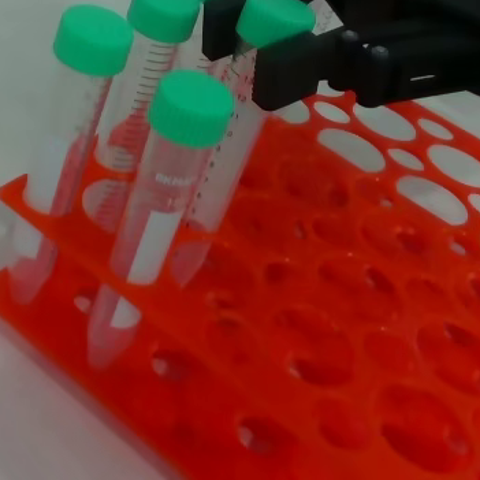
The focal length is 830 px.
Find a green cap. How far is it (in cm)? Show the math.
Pixel: (92, 41)
Endpoints: (58, 30), (129, 51)
Size in the image = sqrt((129 - 58)^2 + (51 - 30)^2) = 74 px
Physical size ≈ 1.9 cm
Distance = focal length * physical size / size in the image = 830 * 1.9 / 74 = 21.3 cm
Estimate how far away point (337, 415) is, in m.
0.232
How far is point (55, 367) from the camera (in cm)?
27.3
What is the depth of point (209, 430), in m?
0.256
